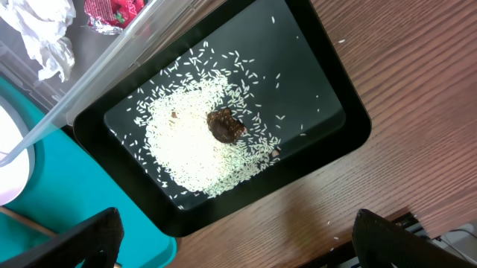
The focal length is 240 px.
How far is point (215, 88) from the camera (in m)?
0.27
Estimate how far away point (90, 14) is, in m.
0.23
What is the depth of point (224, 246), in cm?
35.5
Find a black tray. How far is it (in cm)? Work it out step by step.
Location: (337, 127)
Edge pixels: (177, 39), (260, 197)
Size in pixels = √((260 - 177)² + (197 - 39)²) = 178 px
Actual size ≈ 19.7 cm
Distance = focal length · actual size / size in pixels = 240 · 19.7 / 178 = 26.6 cm
